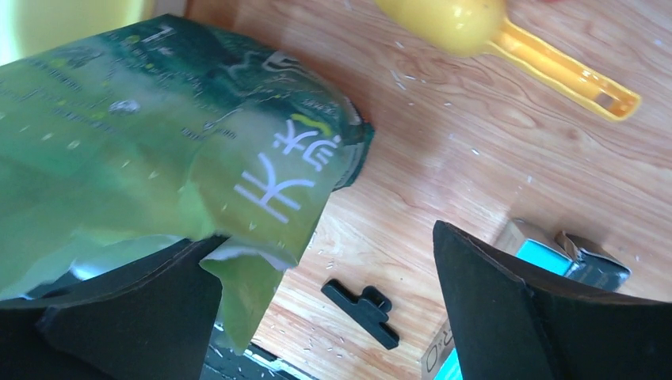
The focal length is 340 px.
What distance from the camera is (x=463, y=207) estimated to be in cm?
32.1

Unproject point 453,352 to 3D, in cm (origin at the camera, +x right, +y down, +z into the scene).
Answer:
(11.2, 15.2, 31.2)

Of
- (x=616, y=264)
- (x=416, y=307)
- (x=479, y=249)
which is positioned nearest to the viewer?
(x=479, y=249)

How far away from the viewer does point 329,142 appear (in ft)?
0.602

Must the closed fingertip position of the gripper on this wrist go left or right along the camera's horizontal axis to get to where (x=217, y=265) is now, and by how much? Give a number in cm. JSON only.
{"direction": "left", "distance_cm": 3.7}

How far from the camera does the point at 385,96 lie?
309 millimetres

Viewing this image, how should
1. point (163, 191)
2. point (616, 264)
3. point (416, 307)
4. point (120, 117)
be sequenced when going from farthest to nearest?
point (416, 307), point (616, 264), point (120, 117), point (163, 191)

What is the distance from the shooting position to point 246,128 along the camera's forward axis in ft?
0.565

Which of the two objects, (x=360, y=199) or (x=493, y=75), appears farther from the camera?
(x=360, y=199)

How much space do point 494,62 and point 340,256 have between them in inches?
9.15

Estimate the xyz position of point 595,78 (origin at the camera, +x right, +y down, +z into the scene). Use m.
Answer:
(0.197, -0.082, 0.252)

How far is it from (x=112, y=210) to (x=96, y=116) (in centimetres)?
6.1

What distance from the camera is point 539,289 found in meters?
0.074

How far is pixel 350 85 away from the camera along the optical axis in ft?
1.025

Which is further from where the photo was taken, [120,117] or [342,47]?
[342,47]

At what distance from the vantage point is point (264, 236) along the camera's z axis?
5.66 inches

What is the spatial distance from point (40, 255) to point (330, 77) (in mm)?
255

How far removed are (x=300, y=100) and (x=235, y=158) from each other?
5.8cm

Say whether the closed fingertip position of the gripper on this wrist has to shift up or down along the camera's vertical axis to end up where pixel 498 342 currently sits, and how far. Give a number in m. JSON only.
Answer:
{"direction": "down", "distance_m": 0.023}

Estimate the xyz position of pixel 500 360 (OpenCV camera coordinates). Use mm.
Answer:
(44, 45, 88)

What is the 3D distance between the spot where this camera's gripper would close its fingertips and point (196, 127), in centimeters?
8.2

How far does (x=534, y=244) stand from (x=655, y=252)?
0.127 meters

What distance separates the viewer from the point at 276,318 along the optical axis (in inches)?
15.73

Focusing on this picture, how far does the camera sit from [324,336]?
0.393m

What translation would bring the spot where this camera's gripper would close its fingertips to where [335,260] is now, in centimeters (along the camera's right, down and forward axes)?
(0.9, 5.9, 21.4)

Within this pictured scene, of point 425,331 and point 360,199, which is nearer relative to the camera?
point 360,199

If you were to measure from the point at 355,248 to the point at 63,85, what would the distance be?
27.1 cm
